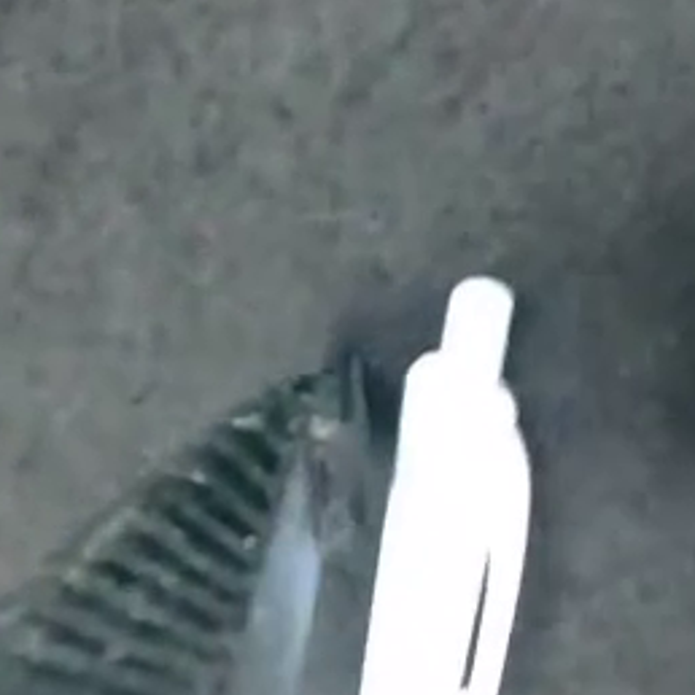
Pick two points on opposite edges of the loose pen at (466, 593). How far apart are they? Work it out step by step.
Physical size ≈ 1.5 cm
Edges: (375, 579), (517, 601)
Size in pixels = sqrt((517 - 375)^2 + (601 - 579)^2) = 144 px
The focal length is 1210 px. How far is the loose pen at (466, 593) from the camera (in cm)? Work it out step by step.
Distance from the camera = focal length * physical size / size in pixels = 1210 * 1.5 / 144 = 12.6 cm
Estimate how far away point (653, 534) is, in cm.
12.5
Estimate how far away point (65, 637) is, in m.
0.090
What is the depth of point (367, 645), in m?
0.130
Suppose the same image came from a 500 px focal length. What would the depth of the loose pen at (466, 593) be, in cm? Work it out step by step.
Distance from the camera = focal length * physical size / size in pixels = 500 * 1.5 / 144 = 5.2 cm
